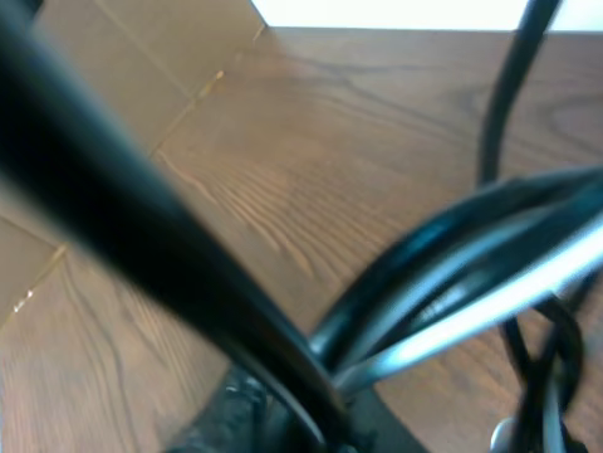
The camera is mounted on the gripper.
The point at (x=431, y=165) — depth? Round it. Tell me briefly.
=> The point at (x=431, y=165) is at a depth of 42 cm.
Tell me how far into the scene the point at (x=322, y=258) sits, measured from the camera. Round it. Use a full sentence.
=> The point at (x=322, y=258) appears at a camera distance of 42 cm.
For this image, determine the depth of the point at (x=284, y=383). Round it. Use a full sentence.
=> From the viewpoint of this photo, the point at (x=284, y=383) is 6 cm away.
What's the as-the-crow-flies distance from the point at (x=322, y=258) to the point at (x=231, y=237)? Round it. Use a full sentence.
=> The real-world distance between the point at (x=322, y=258) and the point at (x=231, y=237) is approximately 15 cm.
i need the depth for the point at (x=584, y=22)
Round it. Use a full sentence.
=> The picture puts the point at (x=584, y=22) at a depth of 40 cm.
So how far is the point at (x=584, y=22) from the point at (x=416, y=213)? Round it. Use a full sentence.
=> The straight-line distance between the point at (x=584, y=22) and the point at (x=416, y=213) is 24 cm.
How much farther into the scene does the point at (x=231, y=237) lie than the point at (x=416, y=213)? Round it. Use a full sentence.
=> The extra depth of the point at (x=231, y=237) over the point at (x=416, y=213) is 13 cm.
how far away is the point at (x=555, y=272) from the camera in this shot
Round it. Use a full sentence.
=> Relative to the camera, the point at (x=555, y=272) sits at a depth of 8 cm.
